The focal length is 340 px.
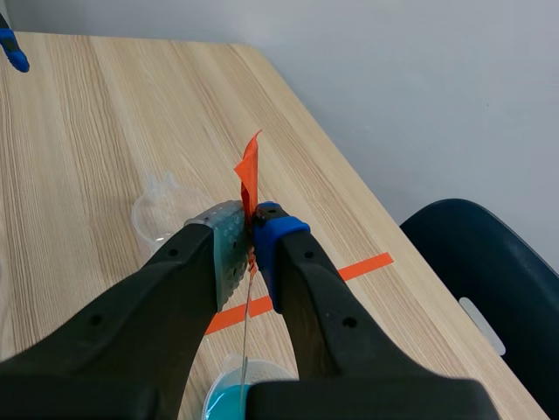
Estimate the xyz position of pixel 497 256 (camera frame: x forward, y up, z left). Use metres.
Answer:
(0.566, -0.082, -0.356)

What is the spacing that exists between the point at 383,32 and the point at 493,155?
19.73 inches

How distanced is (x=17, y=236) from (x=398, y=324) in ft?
1.67

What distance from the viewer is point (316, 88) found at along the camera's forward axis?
3.116ft

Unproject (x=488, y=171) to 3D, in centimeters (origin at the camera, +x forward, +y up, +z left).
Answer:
(105.1, 11.2, -63.3)

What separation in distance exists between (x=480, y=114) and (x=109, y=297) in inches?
41.72

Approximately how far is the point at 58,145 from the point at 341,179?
473 mm

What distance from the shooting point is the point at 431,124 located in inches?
38.26

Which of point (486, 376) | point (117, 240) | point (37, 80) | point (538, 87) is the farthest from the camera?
point (538, 87)

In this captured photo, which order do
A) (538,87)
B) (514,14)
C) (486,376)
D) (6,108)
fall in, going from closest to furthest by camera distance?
(486,376), (6,108), (514,14), (538,87)

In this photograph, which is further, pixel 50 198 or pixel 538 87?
pixel 538 87

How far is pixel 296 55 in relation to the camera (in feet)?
2.92

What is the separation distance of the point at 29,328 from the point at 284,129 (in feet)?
1.72

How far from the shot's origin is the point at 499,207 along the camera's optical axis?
3.751 feet

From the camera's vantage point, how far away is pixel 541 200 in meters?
1.10

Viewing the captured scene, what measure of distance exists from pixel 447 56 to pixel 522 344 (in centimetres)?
66.1

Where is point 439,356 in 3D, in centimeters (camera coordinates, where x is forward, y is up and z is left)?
(47.4, -20.8, -21.7)

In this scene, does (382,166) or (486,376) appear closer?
(486,376)

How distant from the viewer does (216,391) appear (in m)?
0.36

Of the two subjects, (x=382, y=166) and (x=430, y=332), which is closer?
(x=430, y=332)

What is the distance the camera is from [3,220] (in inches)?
16.17

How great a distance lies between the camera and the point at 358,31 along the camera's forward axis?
32.65 inches

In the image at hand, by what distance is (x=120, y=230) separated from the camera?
44.9cm
